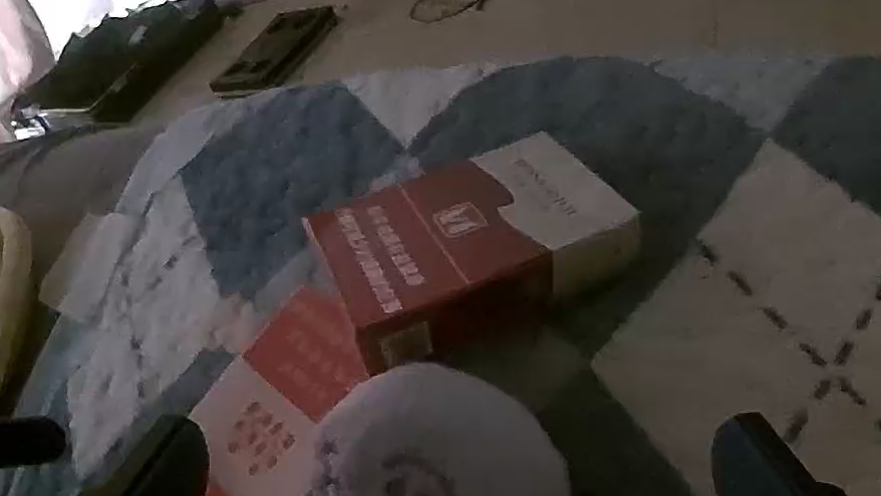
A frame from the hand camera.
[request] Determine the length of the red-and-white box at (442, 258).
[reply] About 10.1 centimeters.
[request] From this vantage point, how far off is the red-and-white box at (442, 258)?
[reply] I'd estimate 20.3 centimeters.
